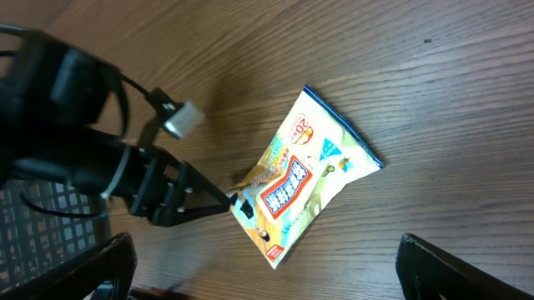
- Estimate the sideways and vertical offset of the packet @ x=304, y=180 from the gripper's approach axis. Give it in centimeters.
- 5.0 centimeters to the right, then 11.0 centimeters down.
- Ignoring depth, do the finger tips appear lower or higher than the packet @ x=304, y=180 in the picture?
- Lower.
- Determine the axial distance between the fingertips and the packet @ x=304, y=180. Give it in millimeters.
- ~229 millimeters.
